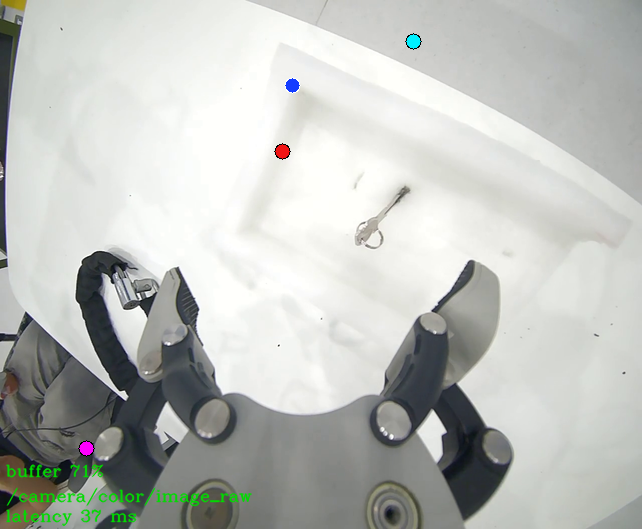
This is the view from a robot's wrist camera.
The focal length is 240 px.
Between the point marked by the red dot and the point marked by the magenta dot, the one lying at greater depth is the point marked by the magenta dot.
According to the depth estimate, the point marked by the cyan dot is 16.8 cm from the camera.
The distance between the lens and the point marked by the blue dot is 15.7 cm.
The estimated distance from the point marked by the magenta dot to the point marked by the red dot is 100.8 cm.
